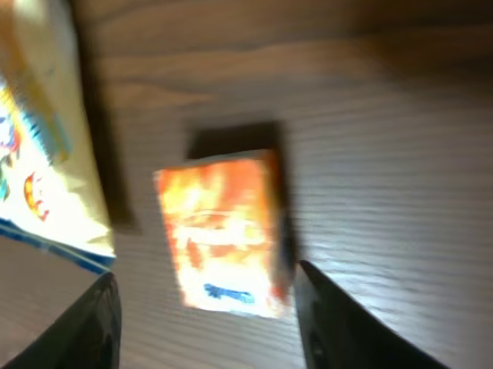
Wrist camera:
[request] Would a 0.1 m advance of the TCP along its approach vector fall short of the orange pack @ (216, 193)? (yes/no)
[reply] no
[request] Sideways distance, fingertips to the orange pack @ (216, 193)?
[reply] right 0.008 m
